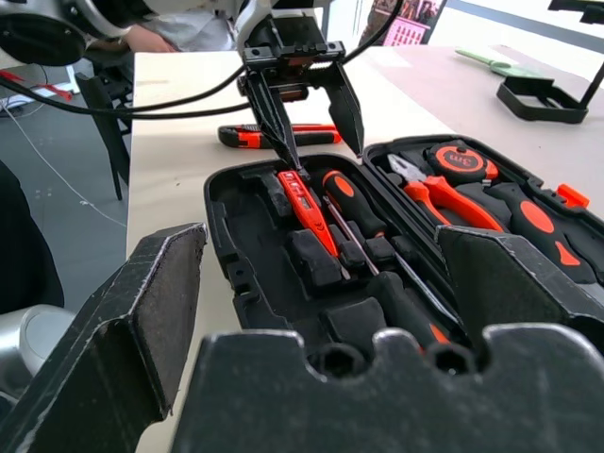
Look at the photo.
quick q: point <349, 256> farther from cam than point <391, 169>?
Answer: Nope
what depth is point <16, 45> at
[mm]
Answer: 302
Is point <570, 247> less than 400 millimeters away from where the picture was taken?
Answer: Yep
